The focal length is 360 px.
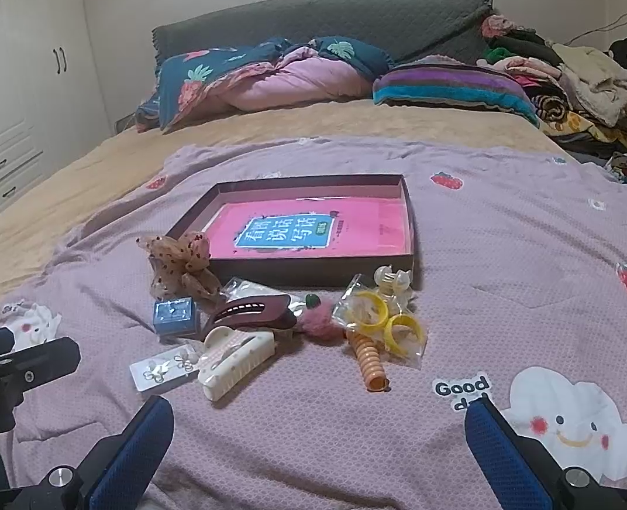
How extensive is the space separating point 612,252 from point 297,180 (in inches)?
18.87

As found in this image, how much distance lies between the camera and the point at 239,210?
559 millimetres

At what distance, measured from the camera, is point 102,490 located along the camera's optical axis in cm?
6.1

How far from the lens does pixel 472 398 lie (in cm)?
23.8

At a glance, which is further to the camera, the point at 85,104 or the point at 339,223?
the point at 85,104

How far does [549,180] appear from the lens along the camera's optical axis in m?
0.561

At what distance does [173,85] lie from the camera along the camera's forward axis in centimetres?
134.0

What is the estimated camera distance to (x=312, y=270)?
1.194ft

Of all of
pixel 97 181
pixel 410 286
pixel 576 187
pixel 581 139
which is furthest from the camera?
pixel 581 139

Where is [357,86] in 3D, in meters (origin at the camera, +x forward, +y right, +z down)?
(1.359, 0.173, -0.696)

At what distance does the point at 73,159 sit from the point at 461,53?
2.744 meters

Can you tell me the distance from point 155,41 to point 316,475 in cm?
270.8

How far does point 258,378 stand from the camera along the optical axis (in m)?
0.282

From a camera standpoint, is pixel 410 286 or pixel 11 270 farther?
pixel 11 270

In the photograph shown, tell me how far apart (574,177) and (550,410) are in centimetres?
57.5

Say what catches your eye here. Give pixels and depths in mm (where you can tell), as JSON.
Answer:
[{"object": "maroon hair clip", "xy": [256, 312], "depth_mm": 315}, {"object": "bag", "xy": [385, 321], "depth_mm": 290}, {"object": "blue box", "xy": [174, 315], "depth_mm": 330}, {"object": "shallow dark tray", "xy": [408, 209], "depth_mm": 441}, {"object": "dotted tulle bow", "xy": [180, 262], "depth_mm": 360}, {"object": "orange spiral tie", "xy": [370, 365]}]

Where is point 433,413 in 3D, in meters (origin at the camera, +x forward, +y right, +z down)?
(0.232, 0.088, 0.113)

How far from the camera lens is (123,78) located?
91.87 inches
